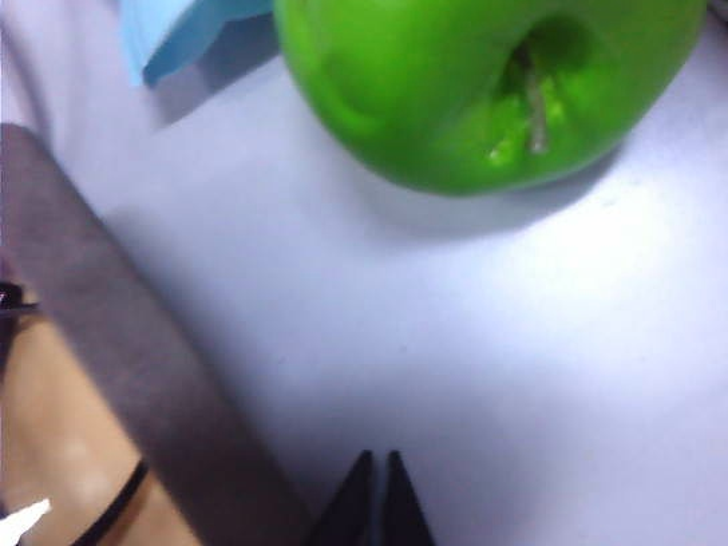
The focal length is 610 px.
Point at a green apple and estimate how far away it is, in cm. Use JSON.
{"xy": [495, 39], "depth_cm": 9.1}
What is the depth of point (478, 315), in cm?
14.6
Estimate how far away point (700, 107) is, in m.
0.147
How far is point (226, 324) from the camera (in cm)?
15.5
